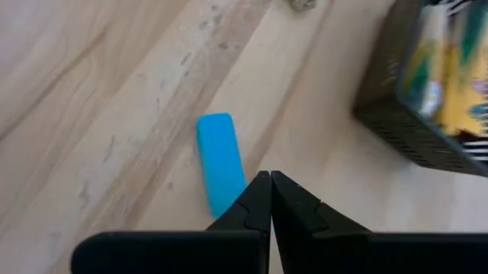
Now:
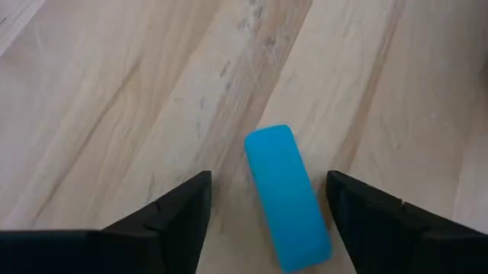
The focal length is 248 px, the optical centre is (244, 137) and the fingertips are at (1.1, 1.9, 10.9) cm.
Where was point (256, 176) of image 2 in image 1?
[203, 152]
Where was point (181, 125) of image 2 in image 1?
[142, 99]
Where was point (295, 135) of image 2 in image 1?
[234, 123]
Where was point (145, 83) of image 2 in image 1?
[110, 53]
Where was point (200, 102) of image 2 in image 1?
[161, 82]
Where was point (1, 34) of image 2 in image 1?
out of view
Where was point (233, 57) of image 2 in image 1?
[193, 51]
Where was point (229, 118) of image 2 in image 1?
[184, 100]
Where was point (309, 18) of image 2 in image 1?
[254, 37]
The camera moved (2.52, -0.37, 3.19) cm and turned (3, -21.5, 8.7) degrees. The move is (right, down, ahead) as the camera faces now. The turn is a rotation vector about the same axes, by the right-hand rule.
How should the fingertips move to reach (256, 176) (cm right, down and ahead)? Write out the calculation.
Match in image 1: (203, 152)
Lens distortion: small
With the camera's turn undone = (203, 152) rotated by (-3, 21.5, -8.7) degrees = (301, 164)
Parallax in x = 301 - 256 = 45 px
Pixels from centre = 301 - 244 = 57 px
Depth = (focal length * move right - pixels from centre * move ahead) / parallax = (248 * 2.52 - 57 * 3.19) / 45 = (624.96 - 181.83) / 45 = 443.13 / 45 = 9.8 cm
Right of the camera = (x - centre x) * depth / focal length = (256 - 244) * 9.8 / 248 = 0.5 cm
Down from the camera = (y - centre y) * depth / focal length = (176 - 137) * 9.8 / 248 = 1.5 cm
Offset = (right, down, depth) - fingertips = (0.5, 1.5, 9.8) - (1.1, 1.9, 10.9) = (-0.6, -0.4, -1.1) cm
Between the fingers? yes
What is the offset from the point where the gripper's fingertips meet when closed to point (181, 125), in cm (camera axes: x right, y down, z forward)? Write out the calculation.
Match in image 1: (142, 99)
Lens distortion: small
With the camera's turn undone = (142, 99) rotated by (-3, 21.5, -8.7) degrees = (237, 122)
Parallax in x = 237 - 181 = 56 px
Pixels from centre = 237 - 244 = -7 px
Depth = (focal length * move right - pixels from centre * move ahead) / parallax = (248 * 2.52 - (-7) * 3.19) / 56 = (624.96 - (-22.33)) / 56 = 647.29 / 56 = 11.6 cm
Right of the camera = (x - centre x) * depth / focal length = (181 - 244) * 11.6 / 248 = -2.9 cm
Down from the camera = (y - centre y) * depth / focal length = (125 - 137) * 11.6 / 248 = -0.6 cm
Offset = (right, down, depth) - fingertips = (-2.9, -0.6, 11.6) - (1.1, 1.9, 10.9) = (-4.0, -2.5, 0.7) cm
Between the fingers? no
